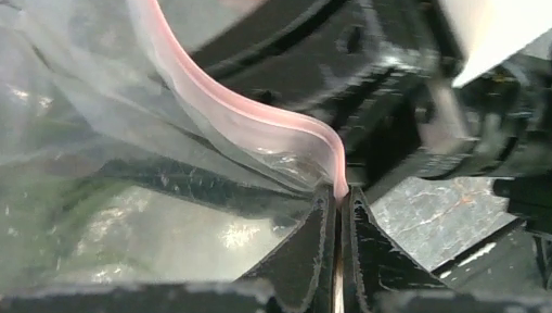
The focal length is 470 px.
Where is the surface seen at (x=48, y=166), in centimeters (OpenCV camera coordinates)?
(-11.1, 0.5, 25.1)

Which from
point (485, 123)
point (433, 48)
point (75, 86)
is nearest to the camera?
point (433, 48)

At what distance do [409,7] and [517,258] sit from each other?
36.8 centimetres

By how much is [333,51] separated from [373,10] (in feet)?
0.049

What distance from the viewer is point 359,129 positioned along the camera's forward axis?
13.5 cm

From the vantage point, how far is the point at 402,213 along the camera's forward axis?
1.132ft

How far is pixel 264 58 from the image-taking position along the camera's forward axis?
14.1 cm

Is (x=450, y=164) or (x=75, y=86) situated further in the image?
(x=75, y=86)

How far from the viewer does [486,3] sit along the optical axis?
0.364 ft

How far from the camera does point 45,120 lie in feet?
0.812

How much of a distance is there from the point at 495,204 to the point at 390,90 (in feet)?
1.044

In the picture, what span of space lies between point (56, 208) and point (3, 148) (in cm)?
3.7

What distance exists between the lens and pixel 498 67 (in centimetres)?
15.6

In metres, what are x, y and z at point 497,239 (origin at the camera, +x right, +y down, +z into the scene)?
(0.195, 0.074, 0.393)

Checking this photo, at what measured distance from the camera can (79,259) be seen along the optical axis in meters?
0.257

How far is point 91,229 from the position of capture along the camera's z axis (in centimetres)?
25.8

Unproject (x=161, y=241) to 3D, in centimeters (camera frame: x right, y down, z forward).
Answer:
(-6.1, 4.6, 26.9)

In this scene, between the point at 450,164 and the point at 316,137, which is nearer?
the point at 316,137

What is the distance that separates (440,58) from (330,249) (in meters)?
0.060

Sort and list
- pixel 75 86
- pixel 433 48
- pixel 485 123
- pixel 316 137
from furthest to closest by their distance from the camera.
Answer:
pixel 75 86
pixel 485 123
pixel 316 137
pixel 433 48

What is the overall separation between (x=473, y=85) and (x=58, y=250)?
21.5 centimetres

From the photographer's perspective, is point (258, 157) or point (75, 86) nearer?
point (258, 157)

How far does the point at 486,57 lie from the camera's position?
0.115 m
